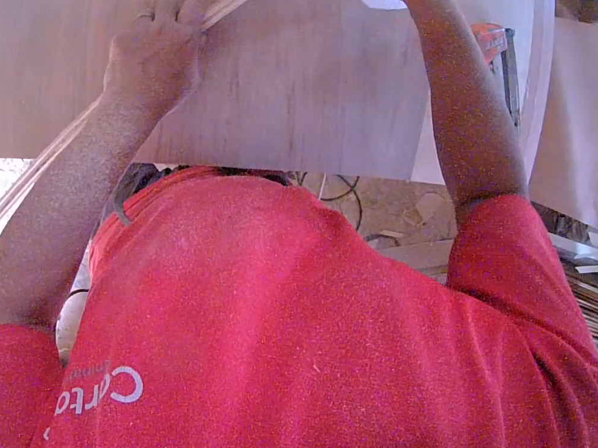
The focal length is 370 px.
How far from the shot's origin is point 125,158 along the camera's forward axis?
296mm

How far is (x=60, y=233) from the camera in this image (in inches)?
10.04

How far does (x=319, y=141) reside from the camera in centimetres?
48.3

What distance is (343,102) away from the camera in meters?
0.47

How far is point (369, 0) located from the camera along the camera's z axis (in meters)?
0.35

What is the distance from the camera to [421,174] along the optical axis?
1.881 ft

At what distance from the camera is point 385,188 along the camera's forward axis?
5.574 ft

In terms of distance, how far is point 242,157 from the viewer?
453 millimetres
